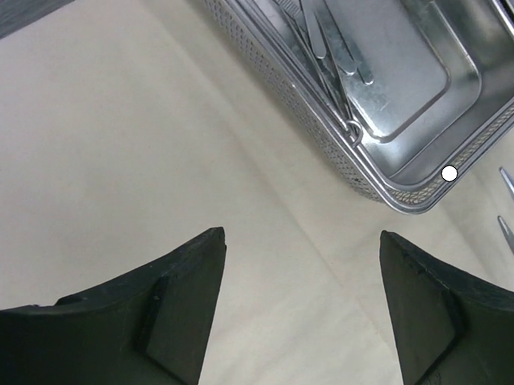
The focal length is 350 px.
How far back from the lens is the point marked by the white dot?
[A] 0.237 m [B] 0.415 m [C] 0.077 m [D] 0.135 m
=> A
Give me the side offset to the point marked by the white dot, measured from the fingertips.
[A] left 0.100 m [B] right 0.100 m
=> B
